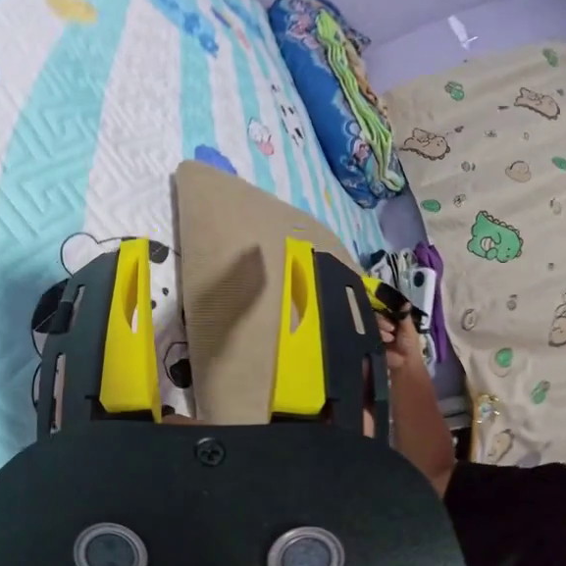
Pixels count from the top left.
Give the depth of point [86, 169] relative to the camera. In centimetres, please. I'd estimate 15cm.
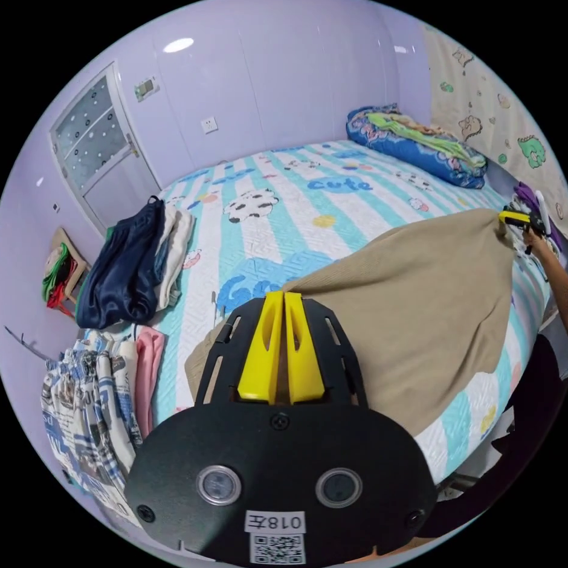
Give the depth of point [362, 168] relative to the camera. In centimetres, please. I'd estimate 65cm.
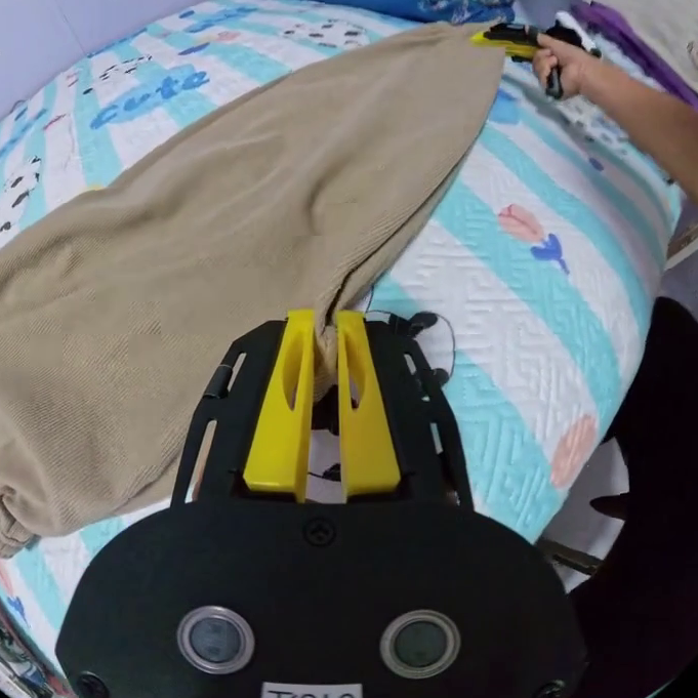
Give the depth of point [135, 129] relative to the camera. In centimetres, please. I'd estimate 28cm.
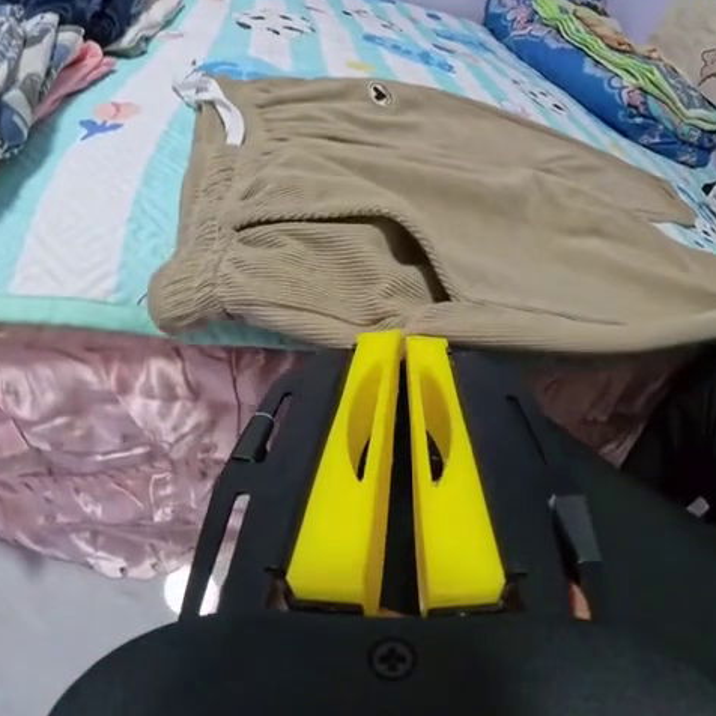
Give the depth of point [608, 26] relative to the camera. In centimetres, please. I'd estimate 120cm.
